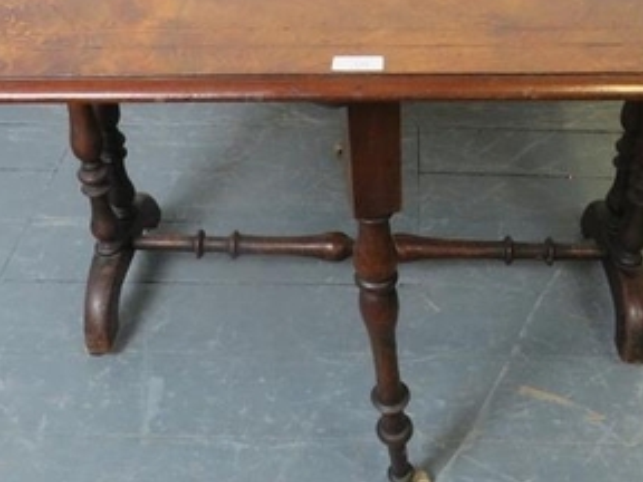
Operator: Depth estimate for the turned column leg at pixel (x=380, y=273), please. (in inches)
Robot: 66.5 inches
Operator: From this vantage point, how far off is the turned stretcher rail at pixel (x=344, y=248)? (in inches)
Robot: 80.2 inches
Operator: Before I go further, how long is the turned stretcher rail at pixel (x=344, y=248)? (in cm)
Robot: 64.7 centimetres
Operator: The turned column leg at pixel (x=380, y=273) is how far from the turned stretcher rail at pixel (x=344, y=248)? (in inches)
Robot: 13.9 inches
